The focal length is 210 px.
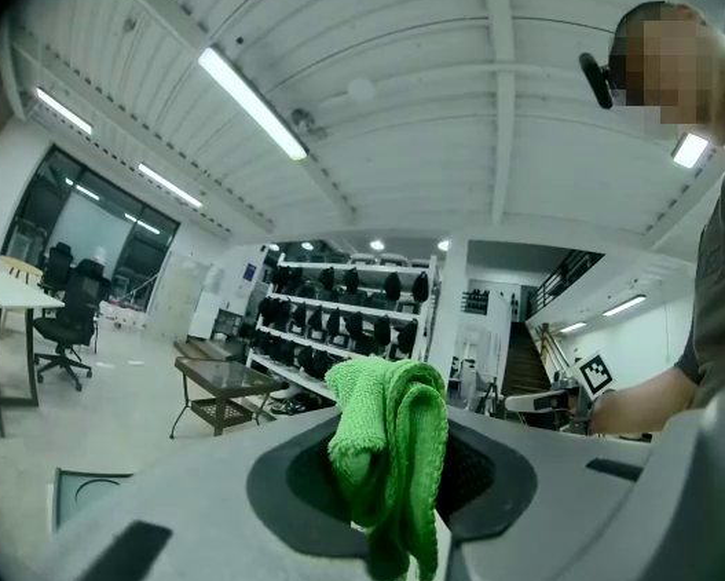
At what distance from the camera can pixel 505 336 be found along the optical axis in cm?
335.2

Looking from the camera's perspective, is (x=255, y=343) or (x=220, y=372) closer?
(x=220, y=372)

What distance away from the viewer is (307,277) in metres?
2.709

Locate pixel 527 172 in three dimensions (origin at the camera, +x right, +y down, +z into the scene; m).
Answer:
(1.521, -1.142, 1.473)

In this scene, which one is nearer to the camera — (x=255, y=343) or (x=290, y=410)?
(x=290, y=410)

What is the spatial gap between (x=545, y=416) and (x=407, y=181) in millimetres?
2436

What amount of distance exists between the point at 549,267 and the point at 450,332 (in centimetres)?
547.7

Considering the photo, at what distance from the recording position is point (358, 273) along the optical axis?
7.177 feet

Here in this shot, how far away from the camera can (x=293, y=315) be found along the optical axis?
216.0 centimetres

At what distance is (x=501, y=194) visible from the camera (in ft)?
5.479

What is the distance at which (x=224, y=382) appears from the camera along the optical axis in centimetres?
119.1

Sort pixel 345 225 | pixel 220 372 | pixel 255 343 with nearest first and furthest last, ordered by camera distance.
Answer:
pixel 220 372 < pixel 255 343 < pixel 345 225

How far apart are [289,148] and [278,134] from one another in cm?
15.9

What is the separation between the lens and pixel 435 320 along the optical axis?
2.102 metres

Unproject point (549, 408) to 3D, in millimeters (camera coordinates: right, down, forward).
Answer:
(288, 183, 221)

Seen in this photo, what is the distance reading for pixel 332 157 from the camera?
2.121 meters

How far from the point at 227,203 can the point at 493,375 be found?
218.55 inches

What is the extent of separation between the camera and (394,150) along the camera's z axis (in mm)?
1839

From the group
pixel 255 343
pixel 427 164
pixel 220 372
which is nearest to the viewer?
pixel 220 372

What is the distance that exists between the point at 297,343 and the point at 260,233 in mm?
3137

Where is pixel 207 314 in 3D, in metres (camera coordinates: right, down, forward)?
(-3.601, 0.519, 4.272)

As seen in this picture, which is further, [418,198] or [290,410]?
[418,198]

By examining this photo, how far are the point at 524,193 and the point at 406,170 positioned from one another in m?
1.284
